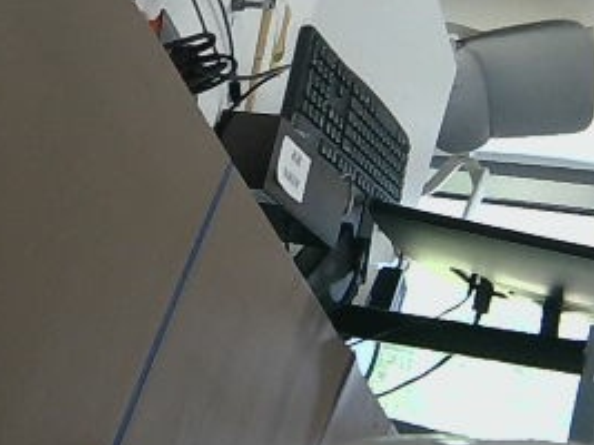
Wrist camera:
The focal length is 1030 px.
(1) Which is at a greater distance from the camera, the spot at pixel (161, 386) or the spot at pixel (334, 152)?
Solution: The spot at pixel (334, 152)
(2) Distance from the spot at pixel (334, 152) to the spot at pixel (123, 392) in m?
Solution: 0.61 m
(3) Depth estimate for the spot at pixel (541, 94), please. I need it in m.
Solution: 2.48 m
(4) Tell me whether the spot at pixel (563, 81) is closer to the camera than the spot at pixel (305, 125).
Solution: Nope
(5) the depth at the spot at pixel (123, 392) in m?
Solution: 0.76 m
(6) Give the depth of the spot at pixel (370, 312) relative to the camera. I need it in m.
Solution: 1.35 m
